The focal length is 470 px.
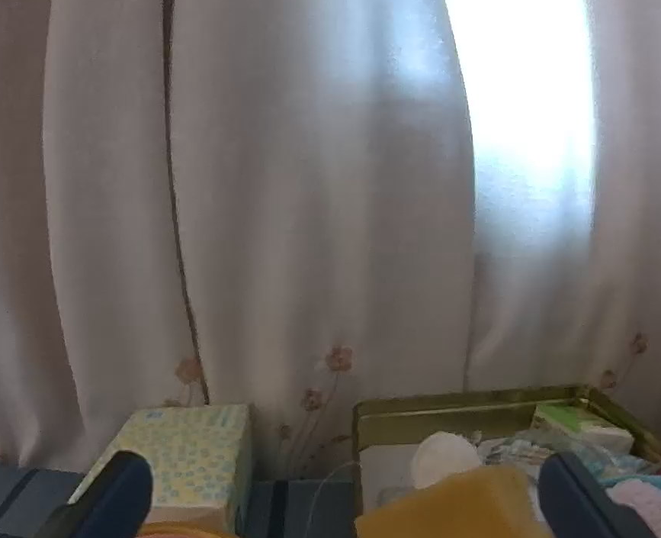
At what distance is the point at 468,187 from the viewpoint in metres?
0.28

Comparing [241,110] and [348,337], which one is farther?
[348,337]

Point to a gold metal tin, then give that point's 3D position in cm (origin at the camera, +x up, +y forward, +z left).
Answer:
(508,404), at (-10.1, 32.6, -13.6)

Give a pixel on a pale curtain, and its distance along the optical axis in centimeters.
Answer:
[357,145], 27.6 centimeters

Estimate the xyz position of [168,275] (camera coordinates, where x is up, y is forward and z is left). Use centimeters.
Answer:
(-0.2, 30.0, 10.9)

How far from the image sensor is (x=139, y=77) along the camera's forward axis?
0.27 m

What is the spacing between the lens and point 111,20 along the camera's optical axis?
0.25m

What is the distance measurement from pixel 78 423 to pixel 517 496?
0.32m

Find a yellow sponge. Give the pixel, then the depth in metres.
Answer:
[451, 534], 0.139 metres

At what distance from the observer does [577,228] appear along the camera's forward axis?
0.29m

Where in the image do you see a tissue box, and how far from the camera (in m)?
(186, 465), 0.235 m

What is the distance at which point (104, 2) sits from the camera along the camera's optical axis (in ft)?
0.82

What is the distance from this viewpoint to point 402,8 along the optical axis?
0.25 m

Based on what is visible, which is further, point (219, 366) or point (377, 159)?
point (219, 366)

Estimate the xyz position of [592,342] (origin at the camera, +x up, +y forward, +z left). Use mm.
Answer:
(-50, 305, -195)

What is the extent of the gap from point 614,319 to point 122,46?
38.9cm

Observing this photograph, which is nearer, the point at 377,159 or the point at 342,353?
the point at 377,159

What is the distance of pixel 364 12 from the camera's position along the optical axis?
0.832ft

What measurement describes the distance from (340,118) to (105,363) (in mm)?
233

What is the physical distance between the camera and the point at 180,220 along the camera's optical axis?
11.52 inches

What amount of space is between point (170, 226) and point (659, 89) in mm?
348
